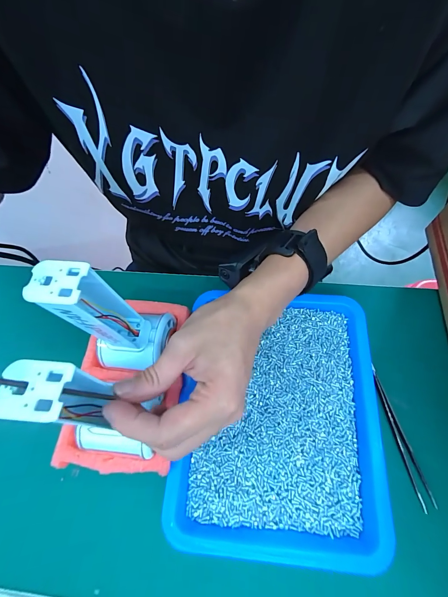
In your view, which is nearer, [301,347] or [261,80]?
[261,80]

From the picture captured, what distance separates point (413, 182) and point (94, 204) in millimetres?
658

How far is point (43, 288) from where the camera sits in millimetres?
152

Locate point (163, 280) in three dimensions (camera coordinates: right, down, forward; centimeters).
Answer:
(-6.4, -1.9, 29.5)

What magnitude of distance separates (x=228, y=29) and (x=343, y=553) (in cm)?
36.4

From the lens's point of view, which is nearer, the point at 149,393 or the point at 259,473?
the point at 149,393

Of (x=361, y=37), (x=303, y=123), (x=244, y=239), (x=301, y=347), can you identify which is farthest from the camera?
(x=244, y=239)

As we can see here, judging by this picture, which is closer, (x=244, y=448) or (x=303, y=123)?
(x=303, y=123)

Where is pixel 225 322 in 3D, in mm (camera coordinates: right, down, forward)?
(1, 16, 182)

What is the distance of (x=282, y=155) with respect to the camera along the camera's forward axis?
0.23 metres

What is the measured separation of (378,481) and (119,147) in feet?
1.13

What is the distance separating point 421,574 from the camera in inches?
8.12

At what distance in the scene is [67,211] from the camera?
24.76 inches

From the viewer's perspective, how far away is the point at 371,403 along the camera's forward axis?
0.773 ft

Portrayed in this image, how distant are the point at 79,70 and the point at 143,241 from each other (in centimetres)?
24.0

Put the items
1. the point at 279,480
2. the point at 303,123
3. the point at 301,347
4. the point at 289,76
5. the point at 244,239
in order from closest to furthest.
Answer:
the point at 289,76 < the point at 303,123 < the point at 279,480 < the point at 301,347 < the point at 244,239

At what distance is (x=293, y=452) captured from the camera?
0.24 m

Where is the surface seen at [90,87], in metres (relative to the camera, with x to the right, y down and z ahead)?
(-0.094, -0.150, 0.197)

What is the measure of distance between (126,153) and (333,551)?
0.36 metres

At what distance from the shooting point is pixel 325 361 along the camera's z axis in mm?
267

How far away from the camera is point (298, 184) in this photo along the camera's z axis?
0.844 feet

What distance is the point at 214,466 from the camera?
24.1 centimetres

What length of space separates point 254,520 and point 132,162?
319mm
